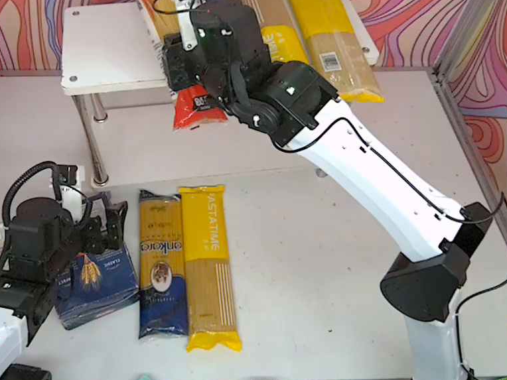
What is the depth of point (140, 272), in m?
0.889
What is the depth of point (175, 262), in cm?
89.4
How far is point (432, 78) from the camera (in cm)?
126.4
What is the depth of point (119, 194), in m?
1.003
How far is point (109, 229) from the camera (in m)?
0.759
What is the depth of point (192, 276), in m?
0.875
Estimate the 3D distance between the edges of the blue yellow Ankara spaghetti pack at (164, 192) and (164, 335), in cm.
26.8
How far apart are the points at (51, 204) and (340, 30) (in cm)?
51.7
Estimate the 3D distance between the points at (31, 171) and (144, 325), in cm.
37.4
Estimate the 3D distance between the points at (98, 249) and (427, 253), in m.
0.471
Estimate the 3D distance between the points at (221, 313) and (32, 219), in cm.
38.8
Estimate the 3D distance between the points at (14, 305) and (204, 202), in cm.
46.2
